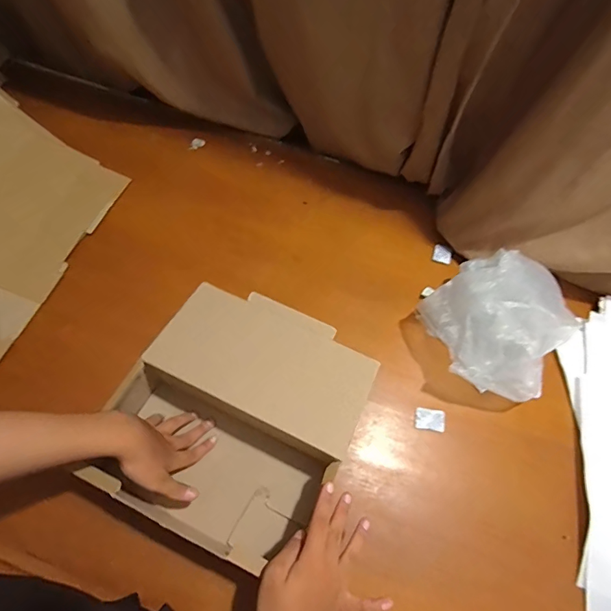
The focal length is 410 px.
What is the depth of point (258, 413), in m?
0.471
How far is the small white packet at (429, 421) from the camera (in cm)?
58.4
